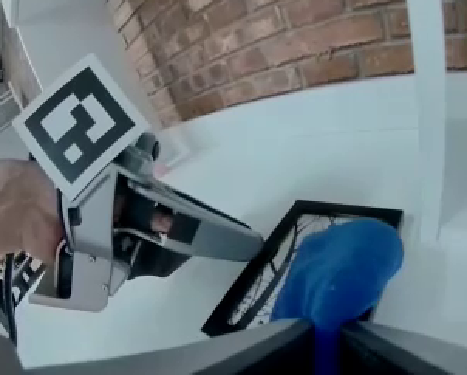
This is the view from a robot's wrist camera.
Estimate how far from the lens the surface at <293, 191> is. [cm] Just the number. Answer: 28.2
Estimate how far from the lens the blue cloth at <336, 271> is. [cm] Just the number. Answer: 9.8
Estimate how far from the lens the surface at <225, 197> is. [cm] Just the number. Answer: 35.6
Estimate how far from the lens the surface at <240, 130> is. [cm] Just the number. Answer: 52.4
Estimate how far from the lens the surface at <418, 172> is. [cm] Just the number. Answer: 19.6
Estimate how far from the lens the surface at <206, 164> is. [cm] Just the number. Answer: 52.6
